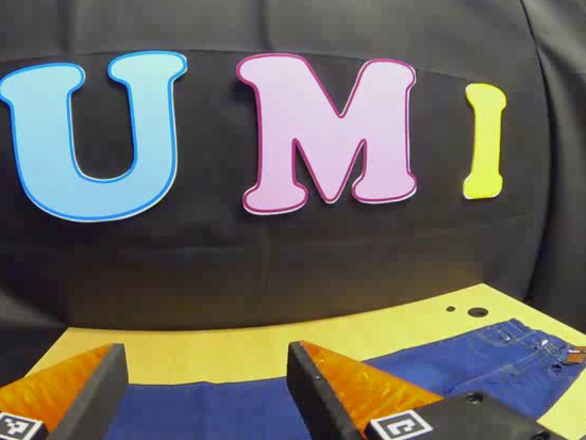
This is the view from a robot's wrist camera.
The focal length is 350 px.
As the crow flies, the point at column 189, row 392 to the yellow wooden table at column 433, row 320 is 58.8 cm.
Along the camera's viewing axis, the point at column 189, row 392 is 48.5 cm out.
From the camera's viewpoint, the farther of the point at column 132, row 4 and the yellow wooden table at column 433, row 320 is the yellow wooden table at column 433, row 320.
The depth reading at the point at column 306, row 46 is 54.6 cm.
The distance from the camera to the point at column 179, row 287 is 64.5 cm.
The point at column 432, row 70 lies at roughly 62.7 cm from the camera.
